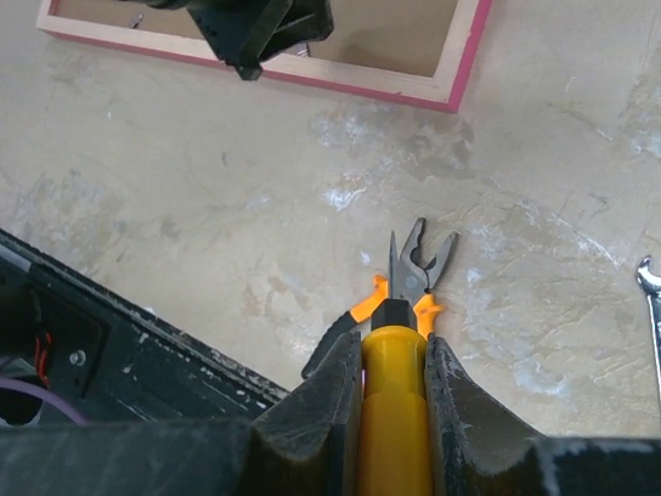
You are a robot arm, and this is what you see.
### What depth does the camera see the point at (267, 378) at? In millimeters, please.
Around 390 millimeters.

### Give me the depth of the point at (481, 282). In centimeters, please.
Approximately 31.4 centimeters.

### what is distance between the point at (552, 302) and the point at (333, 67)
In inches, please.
About 8.5 inches.

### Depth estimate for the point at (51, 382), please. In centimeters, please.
50.6 centimeters, roughly.

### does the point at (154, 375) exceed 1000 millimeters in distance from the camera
Nope

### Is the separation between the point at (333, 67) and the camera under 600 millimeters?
Yep

